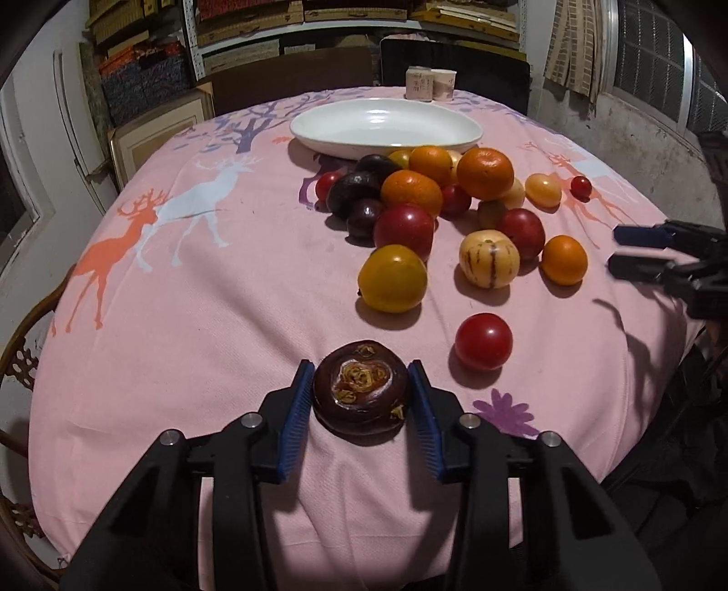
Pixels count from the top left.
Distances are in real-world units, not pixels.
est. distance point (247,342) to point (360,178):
138 mm
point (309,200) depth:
243 mm
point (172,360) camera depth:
136 mm
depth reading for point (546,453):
55 mm
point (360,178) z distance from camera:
194 mm
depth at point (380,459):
103 mm
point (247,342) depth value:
145 mm
